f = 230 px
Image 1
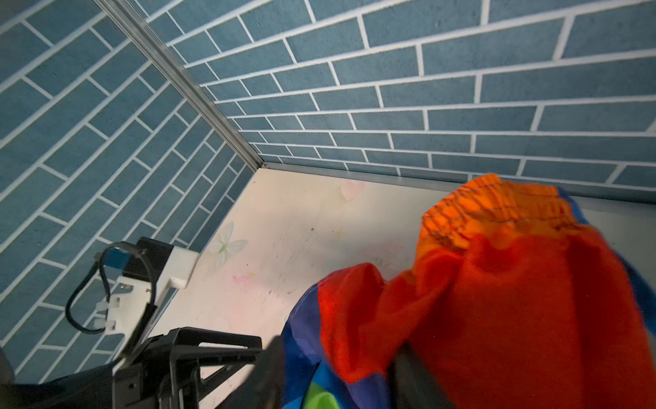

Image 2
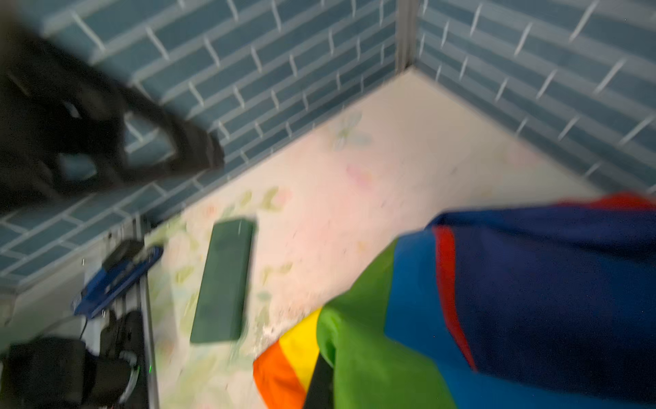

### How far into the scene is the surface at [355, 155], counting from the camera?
That's 473 mm.

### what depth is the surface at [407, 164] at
Approximately 438 mm.

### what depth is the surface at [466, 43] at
Roughly 437 mm.

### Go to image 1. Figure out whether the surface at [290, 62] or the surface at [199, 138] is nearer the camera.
Closer: the surface at [290, 62]

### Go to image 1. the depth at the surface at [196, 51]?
It's roughly 430 mm from the lens.

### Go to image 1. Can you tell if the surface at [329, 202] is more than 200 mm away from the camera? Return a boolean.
true

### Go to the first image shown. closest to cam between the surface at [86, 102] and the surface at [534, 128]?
Looks like the surface at [534, 128].

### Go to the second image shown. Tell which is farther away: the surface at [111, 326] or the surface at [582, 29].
The farther one is the surface at [111, 326].

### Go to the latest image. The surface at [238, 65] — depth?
That's 420 mm.

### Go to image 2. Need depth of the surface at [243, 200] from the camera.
The surface at [243, 200] sits about 477 mm away.

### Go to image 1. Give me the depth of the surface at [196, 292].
Roughly 501 mm.

